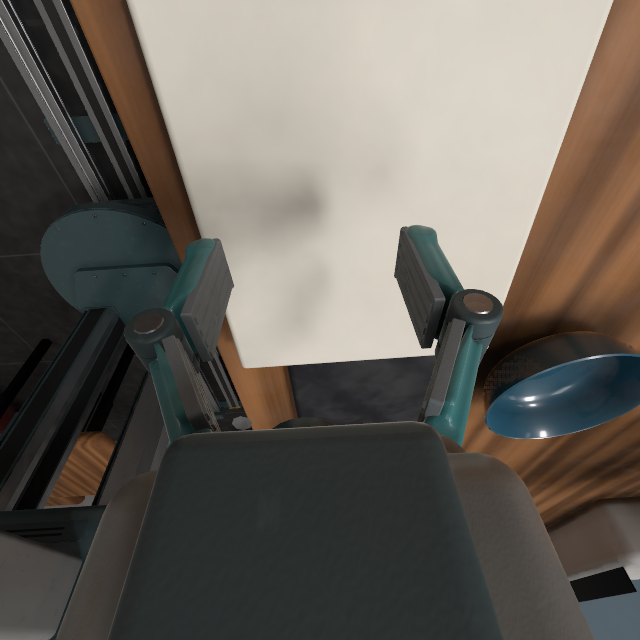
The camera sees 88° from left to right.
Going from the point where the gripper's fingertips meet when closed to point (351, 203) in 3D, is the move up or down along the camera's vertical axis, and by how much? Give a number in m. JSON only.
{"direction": "up", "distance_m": 0.048}

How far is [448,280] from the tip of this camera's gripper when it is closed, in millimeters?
53

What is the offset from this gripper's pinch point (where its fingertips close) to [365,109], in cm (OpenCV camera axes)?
(2.6, -8.4, 3.0)

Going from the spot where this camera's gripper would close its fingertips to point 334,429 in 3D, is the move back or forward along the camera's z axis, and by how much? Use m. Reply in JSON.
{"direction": "back", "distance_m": 0.098}

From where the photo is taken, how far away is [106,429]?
1.956m

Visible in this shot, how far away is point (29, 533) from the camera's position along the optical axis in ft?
1.686

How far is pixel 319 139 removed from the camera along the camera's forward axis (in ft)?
0.568

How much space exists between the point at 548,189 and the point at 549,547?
9.49 inches

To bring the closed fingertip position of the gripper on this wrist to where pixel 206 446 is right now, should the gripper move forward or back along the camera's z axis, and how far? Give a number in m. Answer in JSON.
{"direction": "back", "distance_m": 0.099}

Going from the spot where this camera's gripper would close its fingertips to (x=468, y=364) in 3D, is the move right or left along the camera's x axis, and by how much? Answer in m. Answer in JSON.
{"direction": "right", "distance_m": 0.044}

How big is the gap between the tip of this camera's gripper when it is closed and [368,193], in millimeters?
83

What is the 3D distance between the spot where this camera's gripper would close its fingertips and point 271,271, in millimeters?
93

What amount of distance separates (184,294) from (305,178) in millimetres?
111

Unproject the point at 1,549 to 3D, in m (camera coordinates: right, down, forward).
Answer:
(-0.354, 0.255, 0.370)

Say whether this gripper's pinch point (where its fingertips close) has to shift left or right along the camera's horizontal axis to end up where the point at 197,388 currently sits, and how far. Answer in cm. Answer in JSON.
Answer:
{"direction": "left", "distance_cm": 2.8}

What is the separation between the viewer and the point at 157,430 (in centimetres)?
67.4

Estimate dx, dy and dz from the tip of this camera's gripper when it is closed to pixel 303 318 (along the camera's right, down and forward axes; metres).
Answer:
(-0.009, 0.019, 0.114)

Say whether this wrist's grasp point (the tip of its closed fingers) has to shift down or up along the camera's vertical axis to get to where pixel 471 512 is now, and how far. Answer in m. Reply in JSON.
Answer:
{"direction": "down", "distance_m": 0.049}

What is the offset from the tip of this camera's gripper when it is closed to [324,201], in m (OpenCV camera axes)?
(0.006, -0.049, 0.059)

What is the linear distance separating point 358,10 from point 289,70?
3.7cm
